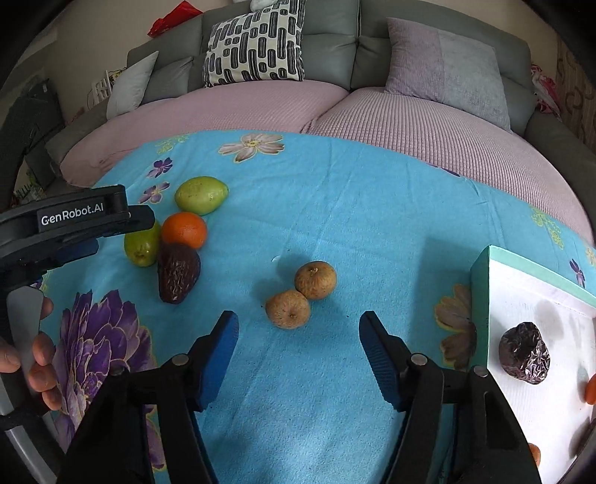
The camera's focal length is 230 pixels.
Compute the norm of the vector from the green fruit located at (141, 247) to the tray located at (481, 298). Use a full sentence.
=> The tray located at (481, 298) lies at a distance from the green fruit located at (141, 247) of about 25.9 centimetres.
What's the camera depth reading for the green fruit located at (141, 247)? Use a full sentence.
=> From the look of it, the green fruit located at (141, 247) is 15.9 centimetres from the camera.
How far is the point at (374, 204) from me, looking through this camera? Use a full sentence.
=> Measured from the camera, the point at (374, 204) is 19.6 centimetres away.
